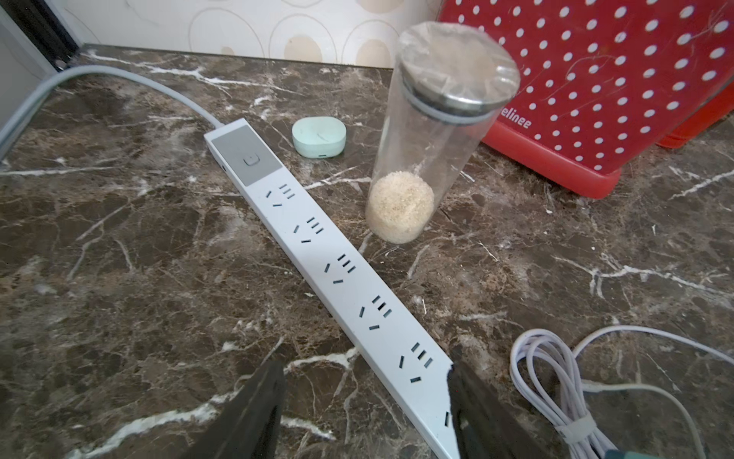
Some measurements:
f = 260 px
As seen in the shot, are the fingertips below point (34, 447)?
No.

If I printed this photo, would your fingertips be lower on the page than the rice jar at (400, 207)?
Yes.

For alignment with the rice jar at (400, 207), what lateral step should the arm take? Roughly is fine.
Probably 3 centimeters right.

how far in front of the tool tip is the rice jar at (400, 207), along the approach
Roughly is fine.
Roughly 13 centimeters ahead of the tips.

